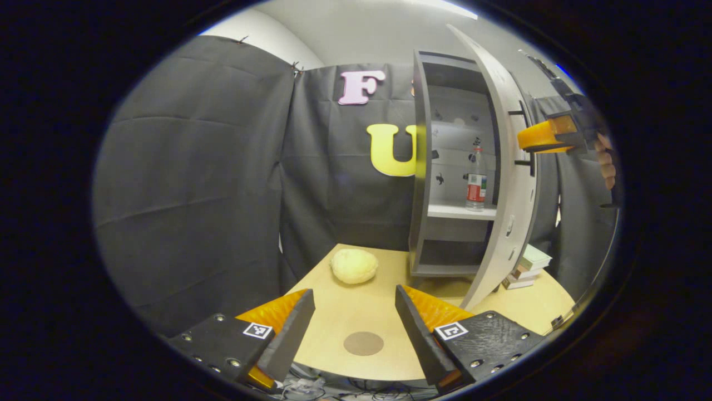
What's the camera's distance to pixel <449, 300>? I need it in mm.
514 mm

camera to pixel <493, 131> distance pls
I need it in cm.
52.4 cm

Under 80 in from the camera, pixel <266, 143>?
yes

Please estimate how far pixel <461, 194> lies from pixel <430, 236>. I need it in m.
0.237 m

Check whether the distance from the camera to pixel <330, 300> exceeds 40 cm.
yes

